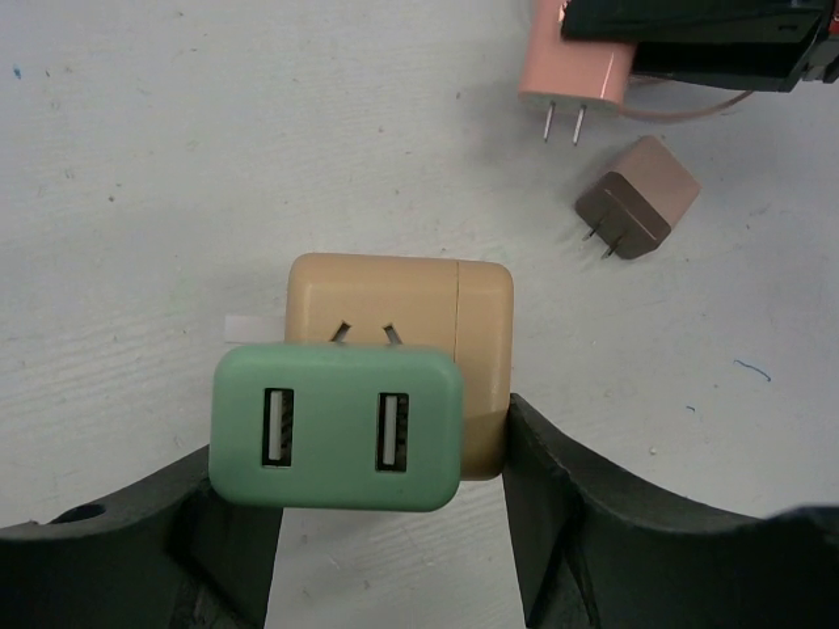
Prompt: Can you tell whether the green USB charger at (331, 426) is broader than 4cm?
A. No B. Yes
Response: A. No

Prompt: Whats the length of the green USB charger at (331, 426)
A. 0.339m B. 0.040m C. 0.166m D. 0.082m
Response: B. 0.040m

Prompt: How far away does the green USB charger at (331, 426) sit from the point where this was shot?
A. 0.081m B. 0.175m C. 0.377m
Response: A. 0.081m

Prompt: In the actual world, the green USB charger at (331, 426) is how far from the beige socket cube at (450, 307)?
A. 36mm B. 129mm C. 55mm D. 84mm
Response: C. 55mm

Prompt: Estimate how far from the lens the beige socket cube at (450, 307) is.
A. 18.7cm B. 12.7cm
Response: B. 12.7cm

